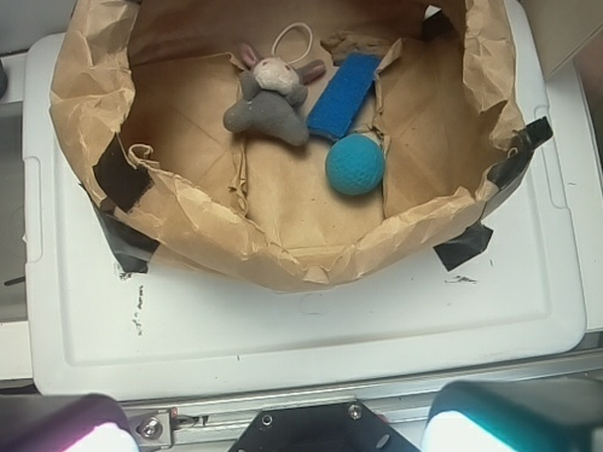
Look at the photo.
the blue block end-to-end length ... 0.069 m
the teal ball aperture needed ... 0.038 m
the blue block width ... 0.029 m
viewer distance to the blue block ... 0.280 m
